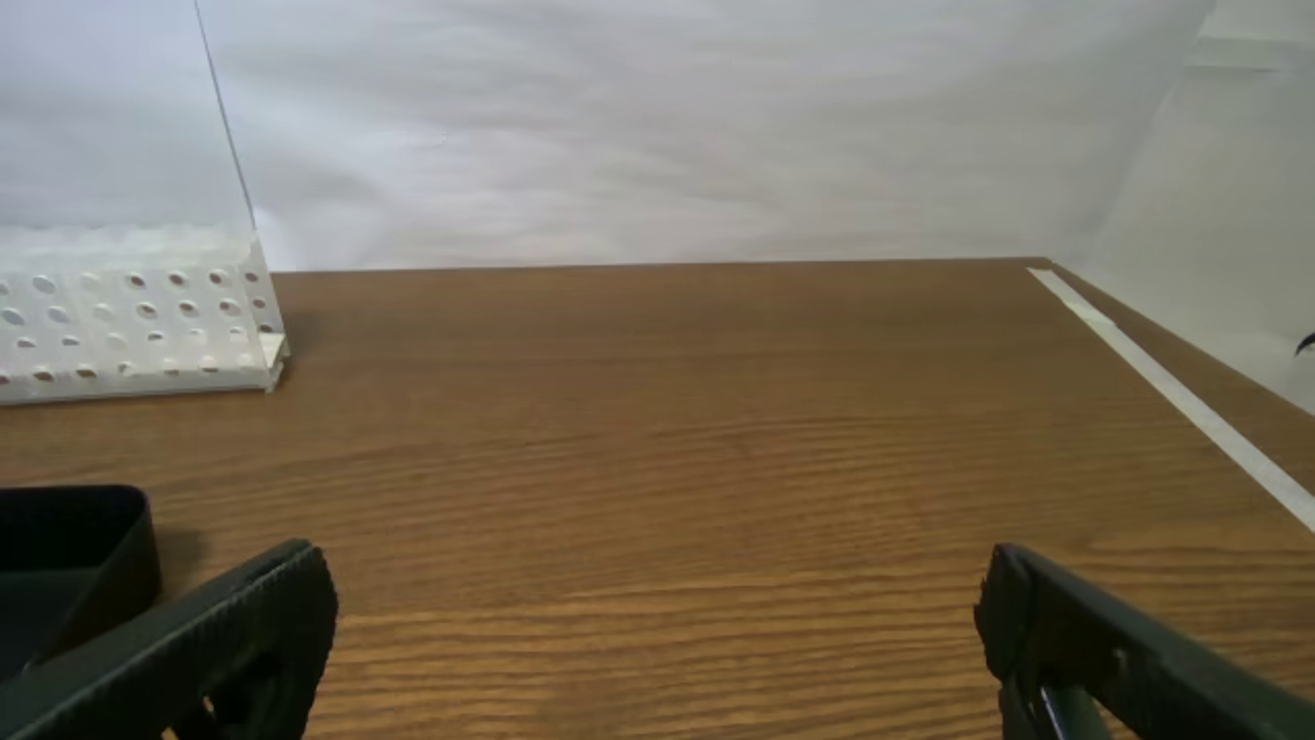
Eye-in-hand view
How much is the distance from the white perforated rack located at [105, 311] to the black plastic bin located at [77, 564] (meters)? 0.160
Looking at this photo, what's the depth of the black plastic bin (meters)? 0.307
